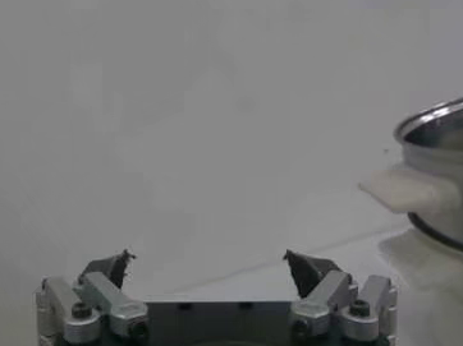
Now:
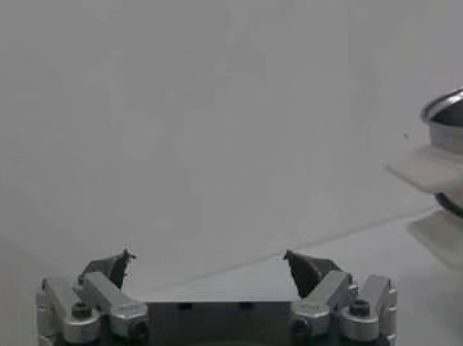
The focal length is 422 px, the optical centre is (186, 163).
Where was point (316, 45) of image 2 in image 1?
[297, 59]
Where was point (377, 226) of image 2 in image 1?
[355, 241]
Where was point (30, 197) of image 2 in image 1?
[5, 205]
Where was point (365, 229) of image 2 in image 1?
[343, 243]
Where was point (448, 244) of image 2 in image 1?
[418, 264]
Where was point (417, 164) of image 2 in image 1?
[389, 183]
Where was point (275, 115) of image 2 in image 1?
[256, 128]
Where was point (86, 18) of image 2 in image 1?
[67, 26]
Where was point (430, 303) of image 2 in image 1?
[403, 320]
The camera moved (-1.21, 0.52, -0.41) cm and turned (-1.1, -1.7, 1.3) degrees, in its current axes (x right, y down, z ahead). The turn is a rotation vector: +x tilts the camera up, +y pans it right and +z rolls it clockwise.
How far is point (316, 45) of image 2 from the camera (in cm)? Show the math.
Same point in image 1: (297, 59)
Lens distortion: small
With the camera's turn undone = (297, 59) rotated by (1.1, 1.7, -1.3) degrees = (309, 47)
Shift in x = 309 − 316 = -7 px, too small to triangulate
Depth ≈ 62.2 cm
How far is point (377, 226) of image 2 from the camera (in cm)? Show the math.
Same point in image 1: (355, 241)
Lens distortion: small
With the camera's turn undone = (355, 241) rotated by (1.1, 1.7, -1.3) degrees = (371, 230)
Shift in x = 371 − 377 = -6 px, too small to triangulate
Depth ≈ 67.5 cm
